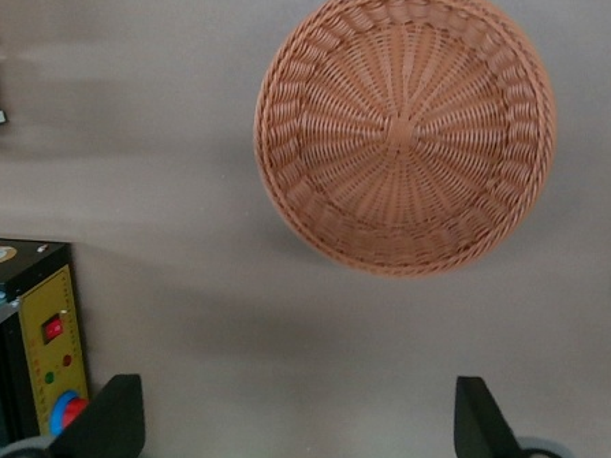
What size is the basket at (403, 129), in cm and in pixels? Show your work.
True size ≈ 29.0 cm
Opposite edges: (299, 234), (512, 21)
Size in the image = √((512 − 299)² + (234 − 21)²) = 301 px
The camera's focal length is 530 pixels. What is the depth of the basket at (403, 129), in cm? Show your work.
Depth = focal length × true size / size in the image = 530 × 29.0 / 301 = 51.1 cm
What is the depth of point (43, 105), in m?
0.600
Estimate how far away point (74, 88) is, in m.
0.590
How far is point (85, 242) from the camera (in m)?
0.648
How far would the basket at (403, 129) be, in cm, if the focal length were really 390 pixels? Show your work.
Depth = focal length × true size / size in the image = 390 × 29.0 / 301 = 37.6 cm
